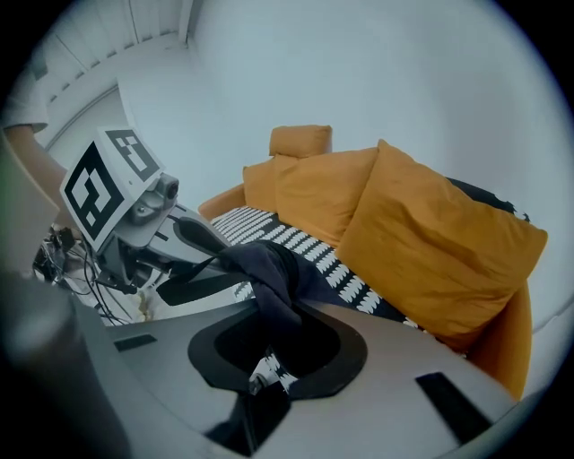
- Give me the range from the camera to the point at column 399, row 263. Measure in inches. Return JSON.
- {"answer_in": 10.1}
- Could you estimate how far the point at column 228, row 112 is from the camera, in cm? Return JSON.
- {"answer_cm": 104.7}
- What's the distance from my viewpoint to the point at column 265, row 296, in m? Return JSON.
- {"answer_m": 0.090}
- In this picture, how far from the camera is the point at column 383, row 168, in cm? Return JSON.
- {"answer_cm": 26.2}
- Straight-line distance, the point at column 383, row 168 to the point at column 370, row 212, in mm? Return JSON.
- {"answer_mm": 108}
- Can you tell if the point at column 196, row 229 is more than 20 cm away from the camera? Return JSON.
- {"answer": false}
